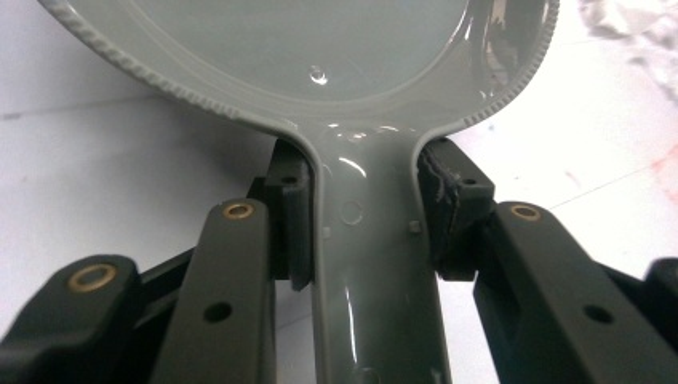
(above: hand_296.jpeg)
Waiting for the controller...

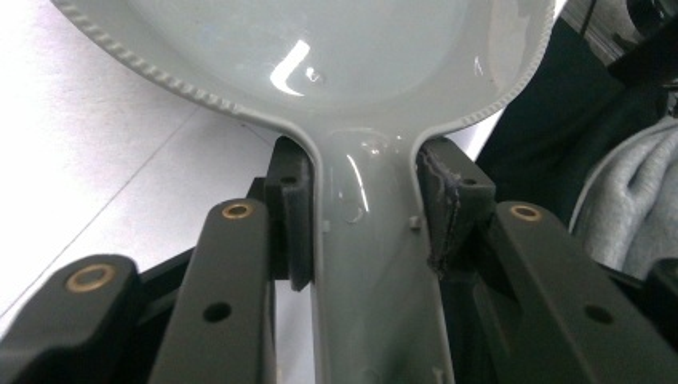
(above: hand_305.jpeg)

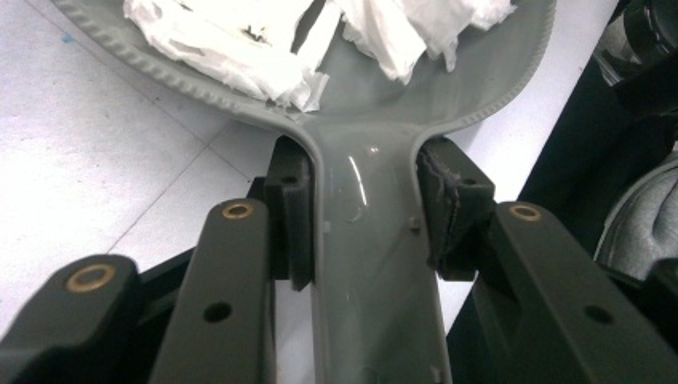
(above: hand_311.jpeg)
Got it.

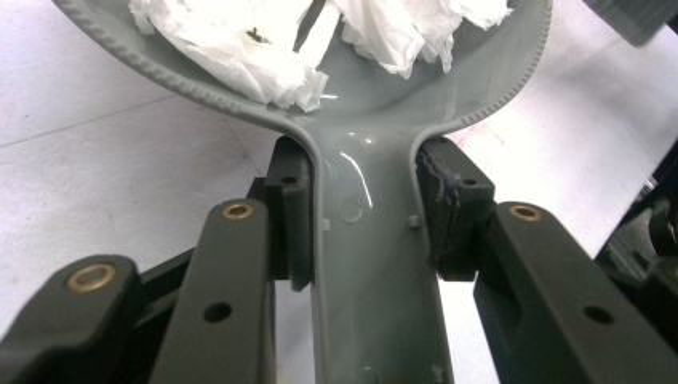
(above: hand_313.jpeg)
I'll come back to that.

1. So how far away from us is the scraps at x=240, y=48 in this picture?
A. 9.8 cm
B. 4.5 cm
A.
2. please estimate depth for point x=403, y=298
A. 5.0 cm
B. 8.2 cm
B.
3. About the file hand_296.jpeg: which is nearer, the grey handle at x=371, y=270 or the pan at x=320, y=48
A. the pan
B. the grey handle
B.
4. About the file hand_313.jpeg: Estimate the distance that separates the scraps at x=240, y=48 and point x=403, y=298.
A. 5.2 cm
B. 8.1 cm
B.
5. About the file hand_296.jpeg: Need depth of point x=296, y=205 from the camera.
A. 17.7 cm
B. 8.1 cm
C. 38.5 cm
B.
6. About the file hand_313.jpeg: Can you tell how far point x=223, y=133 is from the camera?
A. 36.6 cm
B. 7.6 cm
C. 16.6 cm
C.
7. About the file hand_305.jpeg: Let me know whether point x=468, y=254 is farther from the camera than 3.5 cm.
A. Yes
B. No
A.
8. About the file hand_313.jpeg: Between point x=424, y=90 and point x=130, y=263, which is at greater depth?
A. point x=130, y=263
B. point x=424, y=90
B.
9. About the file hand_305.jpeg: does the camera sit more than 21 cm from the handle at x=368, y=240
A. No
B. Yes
A.
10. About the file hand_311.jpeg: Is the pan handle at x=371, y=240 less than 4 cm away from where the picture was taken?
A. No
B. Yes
A.
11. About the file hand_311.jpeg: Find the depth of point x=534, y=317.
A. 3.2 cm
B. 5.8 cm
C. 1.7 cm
B.
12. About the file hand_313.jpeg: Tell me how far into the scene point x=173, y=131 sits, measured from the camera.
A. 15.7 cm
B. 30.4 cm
A.
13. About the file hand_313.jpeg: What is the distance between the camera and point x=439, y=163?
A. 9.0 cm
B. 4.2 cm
A.
